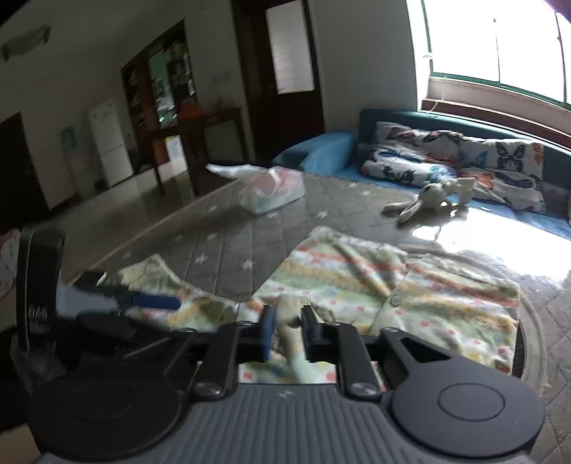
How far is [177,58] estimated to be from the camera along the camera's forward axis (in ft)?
8.582

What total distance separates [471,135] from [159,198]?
2.979 meters

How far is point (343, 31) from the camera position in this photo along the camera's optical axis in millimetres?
1445

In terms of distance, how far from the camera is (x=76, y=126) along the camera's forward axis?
2966mm

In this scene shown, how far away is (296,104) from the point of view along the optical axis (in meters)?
2.247

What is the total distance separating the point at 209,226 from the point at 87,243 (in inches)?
98.46

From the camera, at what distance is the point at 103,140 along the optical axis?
3.226 metres

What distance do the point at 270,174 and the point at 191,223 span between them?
0.639ft

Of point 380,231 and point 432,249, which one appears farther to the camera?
point 380,231

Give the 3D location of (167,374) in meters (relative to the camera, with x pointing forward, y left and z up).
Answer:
(0.062, 0.033, -0.035)

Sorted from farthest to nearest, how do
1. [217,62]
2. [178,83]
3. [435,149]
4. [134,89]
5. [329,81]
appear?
[134,89] → [178,83] → [217,62] → [329,81] → [435,149]

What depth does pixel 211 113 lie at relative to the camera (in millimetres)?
2246

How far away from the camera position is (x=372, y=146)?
1.611 metres

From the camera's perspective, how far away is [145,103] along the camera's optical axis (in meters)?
3.530

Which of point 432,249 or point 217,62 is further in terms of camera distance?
point 217,62

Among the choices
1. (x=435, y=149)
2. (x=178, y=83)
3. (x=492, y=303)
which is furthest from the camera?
(x=178, y=83)

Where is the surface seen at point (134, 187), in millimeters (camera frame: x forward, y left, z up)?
(3348, 2210, 867)

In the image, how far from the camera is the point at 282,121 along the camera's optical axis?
2.423 metres

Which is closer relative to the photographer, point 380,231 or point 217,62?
point 380,231

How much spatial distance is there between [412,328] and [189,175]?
3.302 meters

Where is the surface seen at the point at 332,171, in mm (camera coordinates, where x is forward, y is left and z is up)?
(1530, -281, 451)

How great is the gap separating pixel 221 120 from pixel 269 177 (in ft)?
7.342

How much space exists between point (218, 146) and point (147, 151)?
1763mm
